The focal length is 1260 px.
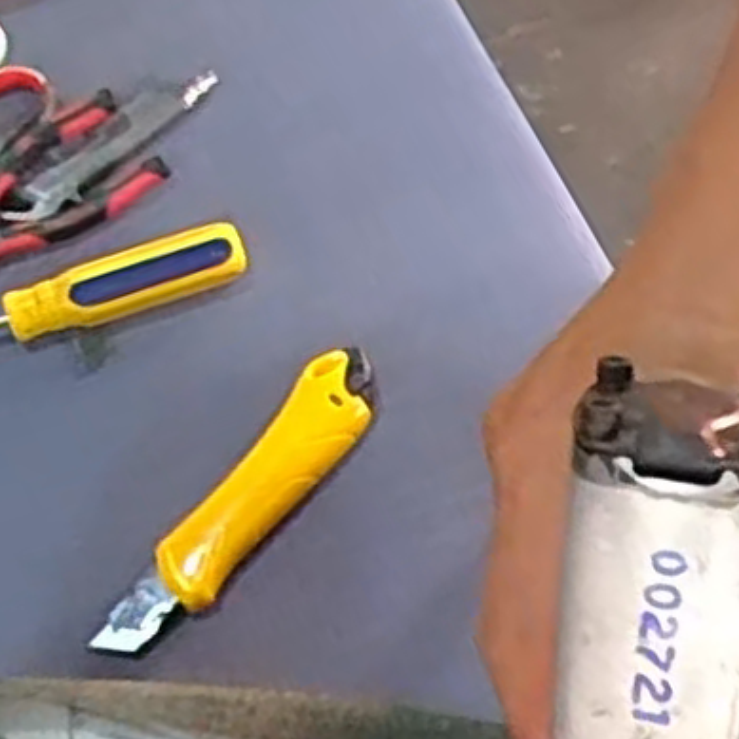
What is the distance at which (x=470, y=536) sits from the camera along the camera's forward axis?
55.8cm

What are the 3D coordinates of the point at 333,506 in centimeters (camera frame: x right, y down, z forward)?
(-1.5, 6.0, 55.8)

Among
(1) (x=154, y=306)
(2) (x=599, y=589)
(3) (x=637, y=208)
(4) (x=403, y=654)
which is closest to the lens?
(2) (x=599, y=589)

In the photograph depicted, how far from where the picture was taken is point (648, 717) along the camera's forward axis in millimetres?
248

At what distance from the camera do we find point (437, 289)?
2.042ft

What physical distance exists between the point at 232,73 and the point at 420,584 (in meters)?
0.313

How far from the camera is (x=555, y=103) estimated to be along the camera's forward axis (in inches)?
65.79

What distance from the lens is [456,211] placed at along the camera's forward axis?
0.663 m

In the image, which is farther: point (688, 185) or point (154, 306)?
point (154, 306)

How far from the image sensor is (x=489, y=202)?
2.193 feet

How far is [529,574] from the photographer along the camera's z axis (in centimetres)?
28.2

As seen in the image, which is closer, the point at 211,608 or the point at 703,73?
the point at 211,608

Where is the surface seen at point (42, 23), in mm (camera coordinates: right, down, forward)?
(-186, -198, 727)

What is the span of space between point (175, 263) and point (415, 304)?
11.6 centimetres

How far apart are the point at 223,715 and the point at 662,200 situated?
0.180m

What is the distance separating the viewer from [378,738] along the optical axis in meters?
0.338

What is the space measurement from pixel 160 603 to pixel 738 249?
323 mm

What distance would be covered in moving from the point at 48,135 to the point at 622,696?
49.4cm

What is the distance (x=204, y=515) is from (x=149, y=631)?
5.2 centimetres

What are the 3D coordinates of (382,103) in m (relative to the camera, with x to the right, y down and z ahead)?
(0.008, -0.153, 0.718)

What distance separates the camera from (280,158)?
0.670m

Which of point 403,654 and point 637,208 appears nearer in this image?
point 403,654

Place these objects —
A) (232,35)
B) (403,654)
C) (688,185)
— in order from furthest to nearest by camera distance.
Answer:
(232,35) → (403,654) → (688,185)
